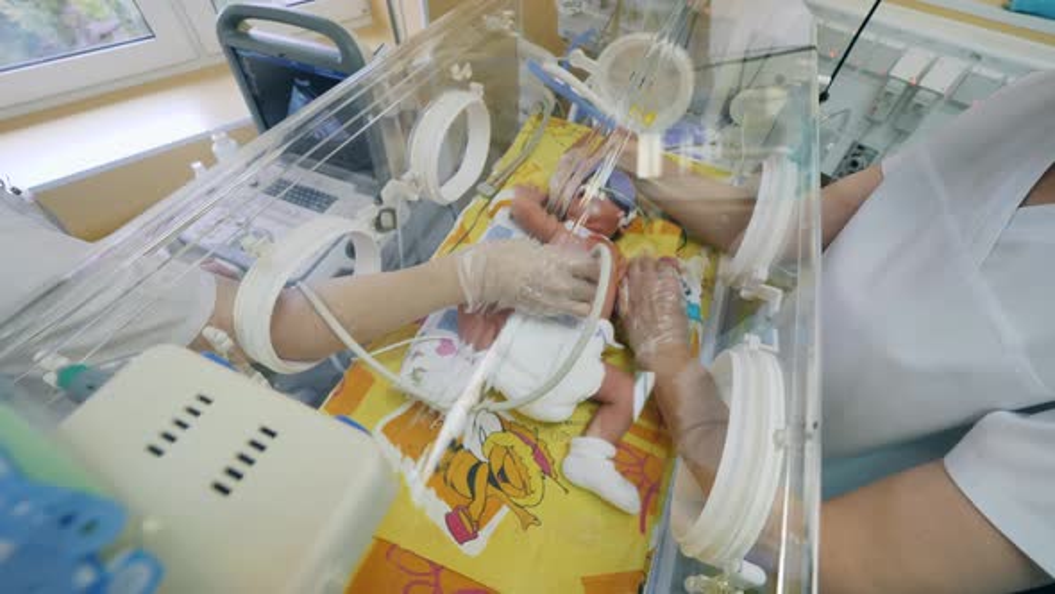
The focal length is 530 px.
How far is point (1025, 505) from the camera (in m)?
0.392
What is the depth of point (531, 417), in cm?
63.0
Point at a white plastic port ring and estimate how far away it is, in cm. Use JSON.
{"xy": [739, 462], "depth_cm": 43.8}
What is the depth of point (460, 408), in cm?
58.0
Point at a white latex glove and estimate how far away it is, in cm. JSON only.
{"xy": [528, 278], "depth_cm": 67.2}
